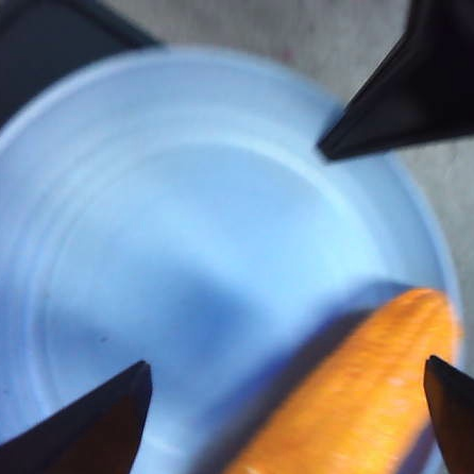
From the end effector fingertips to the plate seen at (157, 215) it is 12cm.
